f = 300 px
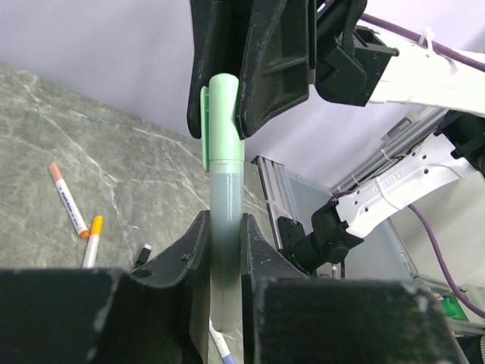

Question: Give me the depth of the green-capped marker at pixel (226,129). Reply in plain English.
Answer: 13.0 cm, roughly.

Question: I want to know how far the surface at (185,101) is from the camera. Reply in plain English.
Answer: 62.4 cm.

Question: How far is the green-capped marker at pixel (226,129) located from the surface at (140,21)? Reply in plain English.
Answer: 48.0 cm or so.

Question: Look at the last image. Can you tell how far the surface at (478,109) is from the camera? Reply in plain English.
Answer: It's about 33.1 cm away.

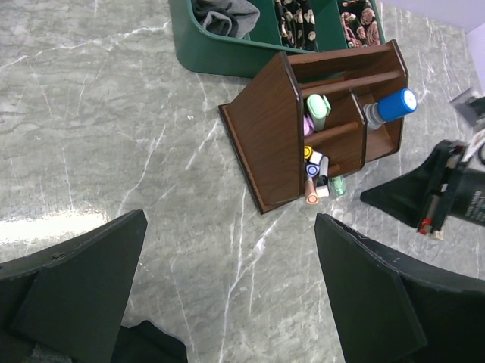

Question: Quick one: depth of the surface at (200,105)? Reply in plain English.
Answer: 37.4 cm.

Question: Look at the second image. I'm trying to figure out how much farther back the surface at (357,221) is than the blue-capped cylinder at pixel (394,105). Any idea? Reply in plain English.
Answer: The gap is 13.1 cm.

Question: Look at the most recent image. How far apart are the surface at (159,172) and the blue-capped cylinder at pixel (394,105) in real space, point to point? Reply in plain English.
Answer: It comes to 26.9 cm.

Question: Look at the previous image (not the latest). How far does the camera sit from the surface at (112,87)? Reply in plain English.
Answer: I'd say 58.1 cm.

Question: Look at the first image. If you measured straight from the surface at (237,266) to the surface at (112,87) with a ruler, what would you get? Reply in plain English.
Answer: roughly 56.3 cm

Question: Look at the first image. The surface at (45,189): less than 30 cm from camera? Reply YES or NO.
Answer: NO

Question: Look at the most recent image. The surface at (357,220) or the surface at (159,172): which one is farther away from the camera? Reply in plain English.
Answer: The surface at (357,220), by depth.

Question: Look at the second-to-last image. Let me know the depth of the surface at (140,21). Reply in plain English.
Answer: Close to 50.2 cm.

